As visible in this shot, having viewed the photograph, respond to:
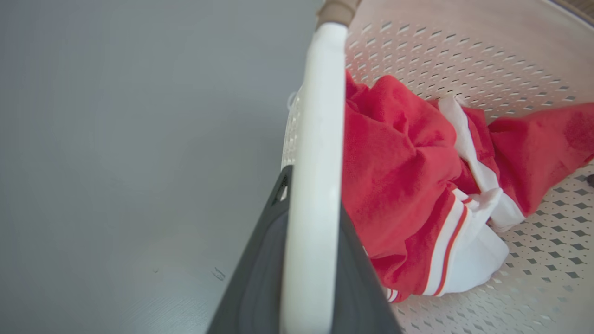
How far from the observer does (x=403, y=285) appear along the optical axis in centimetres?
16.4

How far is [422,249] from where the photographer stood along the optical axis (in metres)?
0.16
